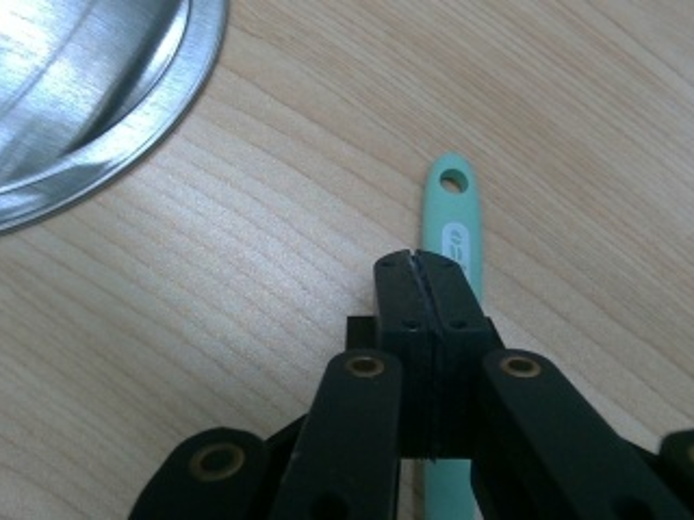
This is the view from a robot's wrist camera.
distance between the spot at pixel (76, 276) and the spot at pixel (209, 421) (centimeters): 4.6
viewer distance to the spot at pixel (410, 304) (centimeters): 8.3
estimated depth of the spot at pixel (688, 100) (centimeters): 14.2
